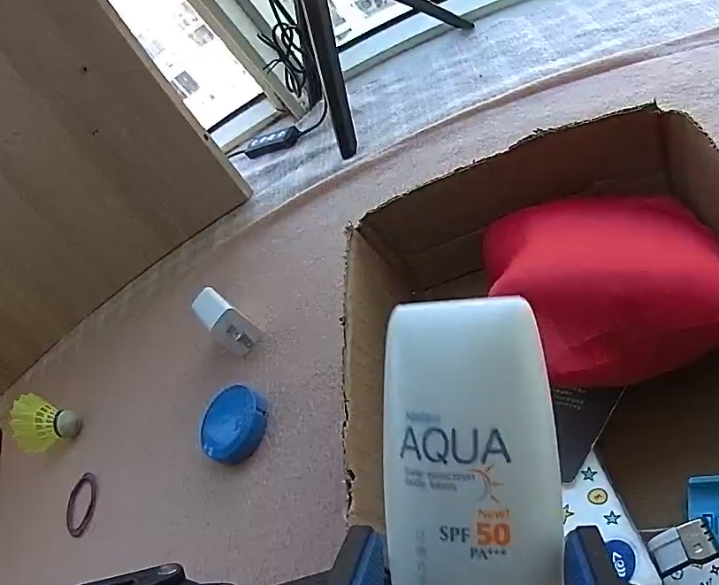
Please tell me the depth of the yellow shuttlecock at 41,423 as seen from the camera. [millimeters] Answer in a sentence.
The range from the camera to the yellow shuttlecock at 41,423 is 461 mm.
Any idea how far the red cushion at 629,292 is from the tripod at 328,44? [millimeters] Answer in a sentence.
Measured in 3D, the distance from the red cushion at 629,292 to the tripod at 328,44 is 348 mm.
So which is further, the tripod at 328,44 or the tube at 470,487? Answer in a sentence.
Between the tripod at 328,44 and the tube at 470,487, the greater distance from the camera belongs to the tripod.
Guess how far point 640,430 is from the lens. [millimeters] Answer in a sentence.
Looking through the camera, point 640,430 is about 193 mm away.
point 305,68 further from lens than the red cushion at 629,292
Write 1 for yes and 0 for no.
1
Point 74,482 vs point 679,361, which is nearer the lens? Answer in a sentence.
Comparing point 74,482 and point 679,361, the smaller distance from the camera belongs to point 679,361.
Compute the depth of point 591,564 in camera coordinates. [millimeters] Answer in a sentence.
Judging by eye, point 591,564 is 84 mm from the camera.
